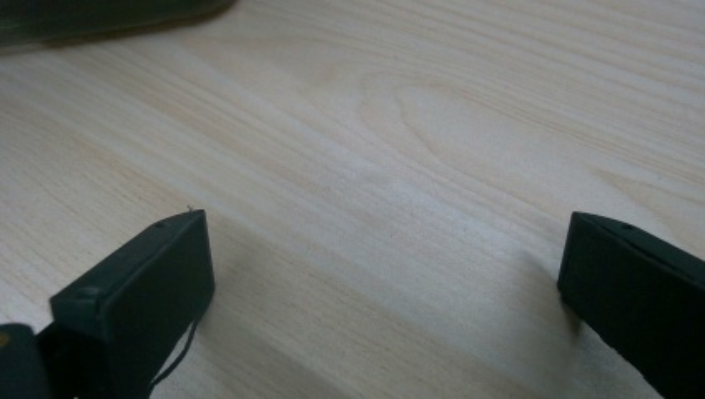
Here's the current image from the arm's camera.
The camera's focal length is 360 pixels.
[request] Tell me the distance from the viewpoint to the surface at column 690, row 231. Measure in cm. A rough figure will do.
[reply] 10 centimetres
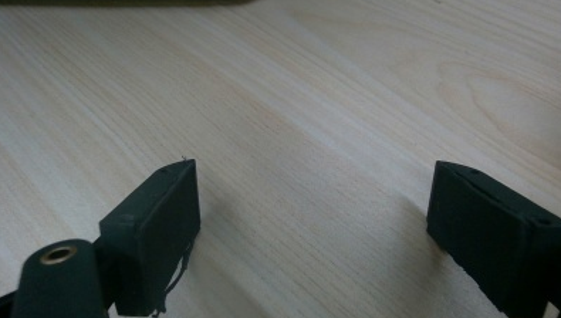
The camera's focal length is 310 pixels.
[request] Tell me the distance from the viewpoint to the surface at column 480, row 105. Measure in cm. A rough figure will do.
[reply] 13 centimetres
